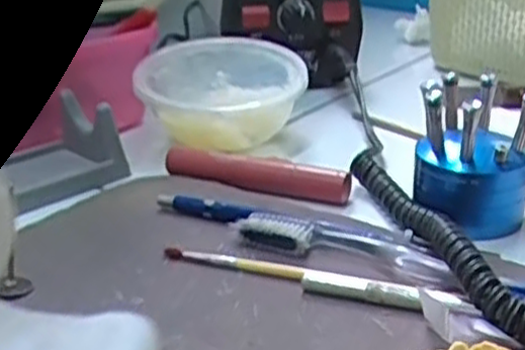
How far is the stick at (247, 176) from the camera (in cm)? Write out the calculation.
Opposite edges: (165, 157), (350, 191)
Actual span ≈ 10.3 cm
Span in pixels = √((350 − 165)² + (191 − 157)²) = 188 px
Focal length ≈ 760 px
Distance from the camera = focal length × actual span ÷ span in pixels = 760 × 10.3 ÷ 188 = 41.6 cm
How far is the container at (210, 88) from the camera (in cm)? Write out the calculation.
Opposite edges: (132, 87), (307, 87)
Actual span ≈ 10.9 cm
Span in pixels = 307 − 132 = 175 px
Distance from the camera = focal length × actual span ÷ span in pixels = 760 × 10.9 ÷ 175 = 47.3 cm
